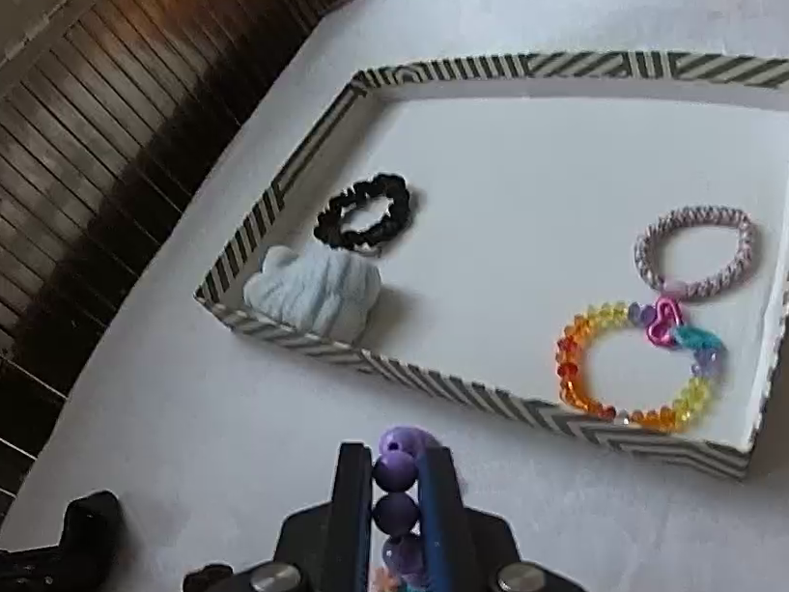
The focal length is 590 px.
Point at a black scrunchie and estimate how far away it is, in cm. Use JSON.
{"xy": [392, 188], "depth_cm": 37.0}
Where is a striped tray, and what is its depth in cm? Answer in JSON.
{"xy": [274, 219], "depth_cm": 40.8}
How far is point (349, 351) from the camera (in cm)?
28.4
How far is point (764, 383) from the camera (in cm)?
19.2
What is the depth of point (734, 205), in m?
0.260
